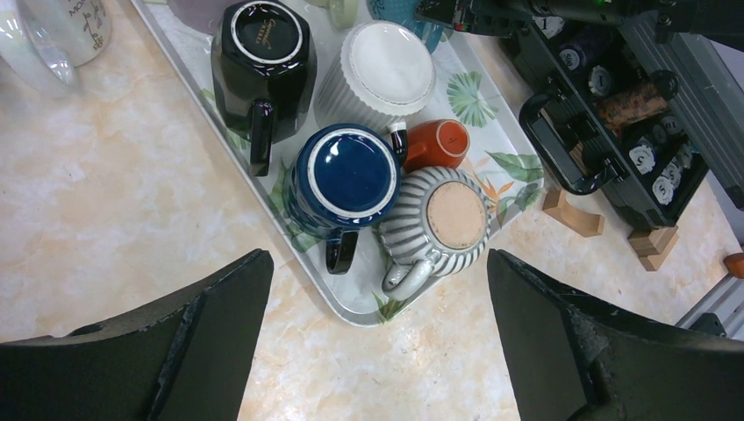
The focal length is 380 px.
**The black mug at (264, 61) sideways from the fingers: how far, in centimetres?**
left: 8 centimetres

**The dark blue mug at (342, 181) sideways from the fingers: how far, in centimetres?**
left: 3 centimetres

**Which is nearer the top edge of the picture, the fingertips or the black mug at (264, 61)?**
the black mug at (264, 61)

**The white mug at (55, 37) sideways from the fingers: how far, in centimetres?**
left: 24 centimetres

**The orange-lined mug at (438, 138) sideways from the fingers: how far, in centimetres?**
right: 6 centimetres

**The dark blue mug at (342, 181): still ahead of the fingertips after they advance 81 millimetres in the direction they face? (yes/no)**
yes

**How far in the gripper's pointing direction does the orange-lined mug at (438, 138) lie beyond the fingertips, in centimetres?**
about 20 centimetres

